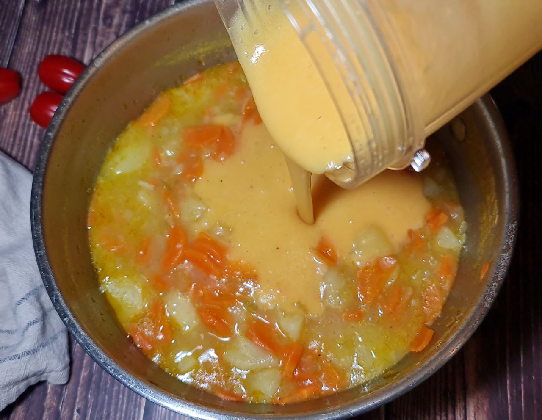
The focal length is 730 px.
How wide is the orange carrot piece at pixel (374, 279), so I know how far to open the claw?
approximately 13 millimetres
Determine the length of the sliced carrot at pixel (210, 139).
approximately 27 millimetres
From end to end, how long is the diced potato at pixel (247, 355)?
approximately 25 millimetres
